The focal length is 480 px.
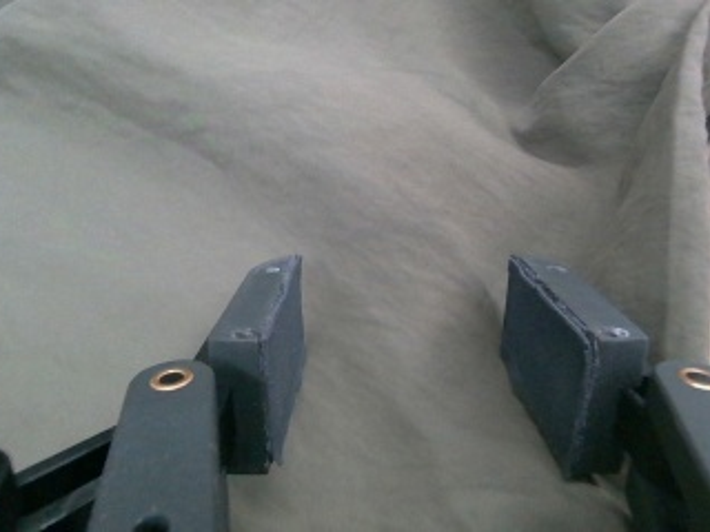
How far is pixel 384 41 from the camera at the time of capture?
0.519ft

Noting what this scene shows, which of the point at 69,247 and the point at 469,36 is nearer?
the point at 69,247

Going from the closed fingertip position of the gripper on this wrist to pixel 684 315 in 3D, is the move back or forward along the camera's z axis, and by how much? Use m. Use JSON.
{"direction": "back", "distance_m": 0.033}

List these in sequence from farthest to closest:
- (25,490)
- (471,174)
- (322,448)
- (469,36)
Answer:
(469,36) > (471,174) > (322,448) > (25,490)

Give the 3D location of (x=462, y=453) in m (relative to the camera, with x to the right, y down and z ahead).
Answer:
(0.020, 0.034, 0.088)

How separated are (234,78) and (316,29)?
0.117ft

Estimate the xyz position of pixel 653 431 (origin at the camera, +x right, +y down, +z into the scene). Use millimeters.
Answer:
(40, 22, 63)

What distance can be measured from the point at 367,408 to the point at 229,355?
0.115 ft

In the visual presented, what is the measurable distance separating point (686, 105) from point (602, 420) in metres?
0.076

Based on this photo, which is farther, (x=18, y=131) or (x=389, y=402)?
(x=18, y=131)

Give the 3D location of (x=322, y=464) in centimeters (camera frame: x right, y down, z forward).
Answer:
(-0.6, 3.7, 9.0)

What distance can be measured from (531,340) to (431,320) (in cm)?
2.2

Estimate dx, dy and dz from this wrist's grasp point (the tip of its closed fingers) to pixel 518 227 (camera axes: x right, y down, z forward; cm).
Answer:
(2.7, -1.6, 0.1)

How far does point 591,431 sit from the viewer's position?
0.070 metres

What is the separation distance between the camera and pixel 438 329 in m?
0.099

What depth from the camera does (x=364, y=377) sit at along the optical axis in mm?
95

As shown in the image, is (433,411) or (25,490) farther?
(433,411)

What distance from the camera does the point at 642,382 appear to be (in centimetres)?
6.8

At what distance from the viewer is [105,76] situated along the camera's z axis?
0.447 ft

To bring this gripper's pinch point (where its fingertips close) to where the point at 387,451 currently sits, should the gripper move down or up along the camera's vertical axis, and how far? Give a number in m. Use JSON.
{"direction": "down", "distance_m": 0.028}

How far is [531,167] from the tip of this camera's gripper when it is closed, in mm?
47

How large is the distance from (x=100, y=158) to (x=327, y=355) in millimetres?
82

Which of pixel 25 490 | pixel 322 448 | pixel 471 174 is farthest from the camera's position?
pixel 471 174

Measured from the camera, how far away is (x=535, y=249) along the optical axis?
0.358 ft

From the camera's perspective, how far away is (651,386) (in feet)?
0.209

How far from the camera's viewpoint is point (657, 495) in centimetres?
6.1

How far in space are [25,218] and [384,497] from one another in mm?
102
